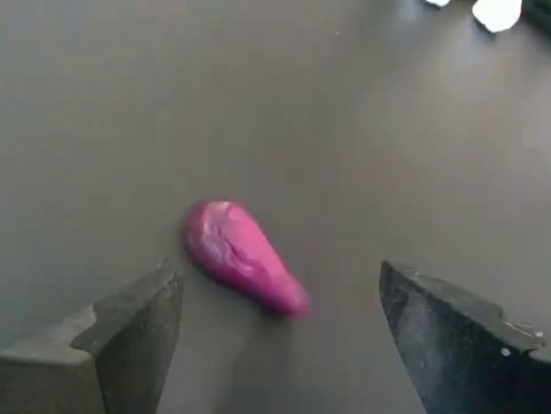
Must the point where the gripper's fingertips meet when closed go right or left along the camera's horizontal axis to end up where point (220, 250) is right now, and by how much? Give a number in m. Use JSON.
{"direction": "left", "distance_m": 0.024}

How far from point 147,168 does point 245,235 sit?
54 mm

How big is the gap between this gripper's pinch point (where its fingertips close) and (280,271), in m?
0.037

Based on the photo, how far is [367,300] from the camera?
0.564ft

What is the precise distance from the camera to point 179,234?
5.99 inches

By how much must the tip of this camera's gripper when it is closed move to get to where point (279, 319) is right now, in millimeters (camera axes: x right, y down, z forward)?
(-1, 26, 42)

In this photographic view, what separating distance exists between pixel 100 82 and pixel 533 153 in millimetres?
294

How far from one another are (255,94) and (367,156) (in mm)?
72

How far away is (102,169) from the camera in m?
0.152

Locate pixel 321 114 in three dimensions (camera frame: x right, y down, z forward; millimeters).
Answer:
(26, -53, 217)

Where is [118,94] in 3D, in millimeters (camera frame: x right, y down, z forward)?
(-74, -53, 172)

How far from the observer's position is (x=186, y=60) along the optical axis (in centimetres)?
19.8

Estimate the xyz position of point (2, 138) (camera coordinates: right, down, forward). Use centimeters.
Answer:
(-11.0, -2.8, 14.2)

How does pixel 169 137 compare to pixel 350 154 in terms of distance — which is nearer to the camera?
pixel 169 137

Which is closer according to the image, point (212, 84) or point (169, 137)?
point (169, 137)

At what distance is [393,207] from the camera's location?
0.204m

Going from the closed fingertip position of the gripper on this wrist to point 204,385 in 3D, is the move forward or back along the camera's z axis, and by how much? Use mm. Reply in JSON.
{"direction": "forward", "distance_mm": 21}

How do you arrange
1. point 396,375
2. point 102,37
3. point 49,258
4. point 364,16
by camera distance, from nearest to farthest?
1. point 49,258
2. point 396,375
3. point 102,37
4. point 364,16

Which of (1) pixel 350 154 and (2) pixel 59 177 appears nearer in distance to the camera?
(2) pixel 59 177

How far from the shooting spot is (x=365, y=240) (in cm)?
18.7

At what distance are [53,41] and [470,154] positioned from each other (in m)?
0.252

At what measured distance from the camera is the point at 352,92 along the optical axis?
237 mm

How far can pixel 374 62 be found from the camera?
0.261 metres

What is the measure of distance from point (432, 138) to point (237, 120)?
13.2 centimetres

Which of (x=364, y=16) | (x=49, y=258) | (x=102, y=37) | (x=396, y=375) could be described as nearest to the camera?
(x=49, y=258)

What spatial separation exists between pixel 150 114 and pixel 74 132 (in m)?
0.036

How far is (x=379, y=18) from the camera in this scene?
290mm
